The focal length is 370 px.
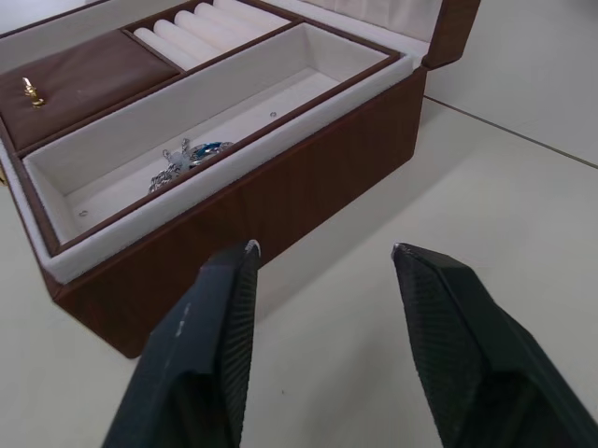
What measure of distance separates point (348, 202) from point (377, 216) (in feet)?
0.053

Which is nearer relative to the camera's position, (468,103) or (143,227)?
(143,227)

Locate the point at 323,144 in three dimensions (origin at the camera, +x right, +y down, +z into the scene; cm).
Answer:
(1.0, -3.1, 14.3)

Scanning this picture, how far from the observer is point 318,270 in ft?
0.540

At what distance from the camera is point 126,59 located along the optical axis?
0.612 ft

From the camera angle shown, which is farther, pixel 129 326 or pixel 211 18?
pixel 211 18

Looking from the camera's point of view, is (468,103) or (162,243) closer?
(162,243)

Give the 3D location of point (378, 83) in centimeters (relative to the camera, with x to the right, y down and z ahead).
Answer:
(3.3, -5.7, 14.9)

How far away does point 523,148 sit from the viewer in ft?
0.648

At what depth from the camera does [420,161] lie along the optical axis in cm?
20.1

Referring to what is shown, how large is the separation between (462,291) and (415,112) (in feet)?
0.422

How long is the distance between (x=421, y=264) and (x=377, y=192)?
0.114 meters

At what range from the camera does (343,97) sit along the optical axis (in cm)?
14.1

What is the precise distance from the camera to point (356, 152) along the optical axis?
16.3 centimetres

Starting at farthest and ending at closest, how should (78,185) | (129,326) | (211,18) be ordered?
(211,18) → (78,185) → (129,326)

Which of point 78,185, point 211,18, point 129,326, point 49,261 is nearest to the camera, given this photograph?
point 49,261

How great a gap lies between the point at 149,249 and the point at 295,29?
0.465 ft

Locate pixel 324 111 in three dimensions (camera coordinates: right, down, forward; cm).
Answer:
(1.0, -4.2, 13.8)

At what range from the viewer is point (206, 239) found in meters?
0.129

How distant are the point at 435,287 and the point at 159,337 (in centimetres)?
5.2

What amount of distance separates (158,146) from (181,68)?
40 mm

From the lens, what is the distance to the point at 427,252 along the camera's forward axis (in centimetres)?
9.0

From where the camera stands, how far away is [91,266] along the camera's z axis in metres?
0.108
